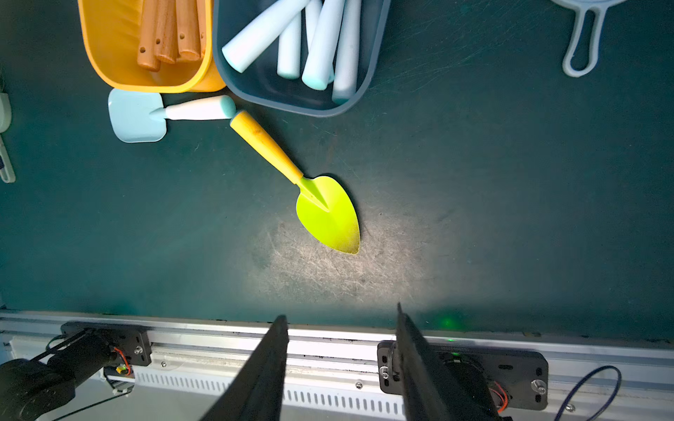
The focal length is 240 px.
To center the yellow box near (x=108, y=18) on the tool axis, the gripper moves 27.4cm to the left and 14.1cm up.
The gap from the gripper tips to the lime-green shovel near (x=326, y=212) is around 21.5cm.
In this image, the depth of the yellow box near (x=108, y=18) is roughly 27.5cm.
